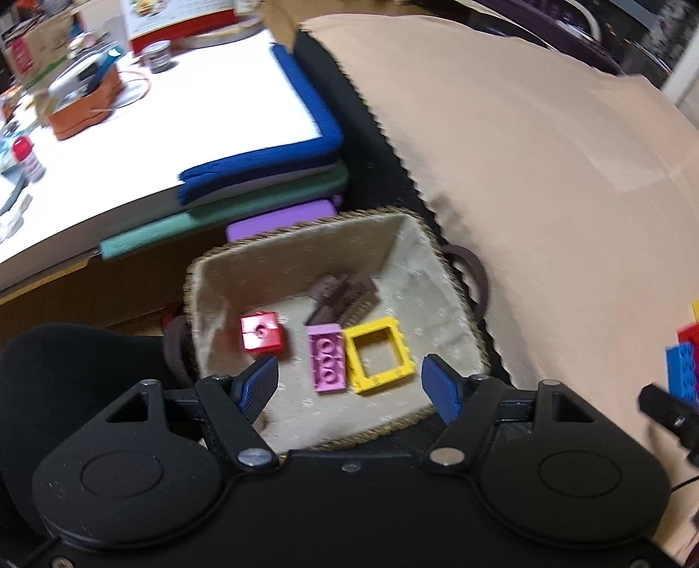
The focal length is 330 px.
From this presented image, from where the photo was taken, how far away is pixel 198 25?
47.4cm

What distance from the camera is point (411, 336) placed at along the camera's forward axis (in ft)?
1.136

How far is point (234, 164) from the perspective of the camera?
13.86 inches

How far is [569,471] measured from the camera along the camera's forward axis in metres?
0.047

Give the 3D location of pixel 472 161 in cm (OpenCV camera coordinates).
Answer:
(12.2, -12.4, 29.8)

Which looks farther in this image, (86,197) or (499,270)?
(86,197)

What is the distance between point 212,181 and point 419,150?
23.8 cm

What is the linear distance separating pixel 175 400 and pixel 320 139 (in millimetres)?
373

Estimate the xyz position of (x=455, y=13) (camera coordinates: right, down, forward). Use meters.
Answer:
(0.690, -1.812, 1.533)

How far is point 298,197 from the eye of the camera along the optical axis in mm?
417

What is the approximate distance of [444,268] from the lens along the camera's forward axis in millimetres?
294

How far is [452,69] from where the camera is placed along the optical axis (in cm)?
38.8

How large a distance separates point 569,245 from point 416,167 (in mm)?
171

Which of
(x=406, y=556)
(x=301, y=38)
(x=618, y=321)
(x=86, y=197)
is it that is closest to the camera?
(x=406, y=556)

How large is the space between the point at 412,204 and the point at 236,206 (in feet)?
0.720

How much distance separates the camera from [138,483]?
0.145 feet

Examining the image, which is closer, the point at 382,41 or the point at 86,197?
the point at 86,197

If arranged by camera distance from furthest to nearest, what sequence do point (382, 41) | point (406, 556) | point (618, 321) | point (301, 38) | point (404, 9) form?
point (404, 9) → point (301, 38) → point (382, 41) → point (618, 321) → point (406, 556)

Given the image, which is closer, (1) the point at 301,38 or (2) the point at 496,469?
(2) the point at 496,469

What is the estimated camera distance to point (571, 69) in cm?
57.1

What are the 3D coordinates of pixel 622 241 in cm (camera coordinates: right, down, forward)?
(29.1, -4.6, 25.9)

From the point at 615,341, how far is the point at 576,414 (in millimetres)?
222

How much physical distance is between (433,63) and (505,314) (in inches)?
14.85
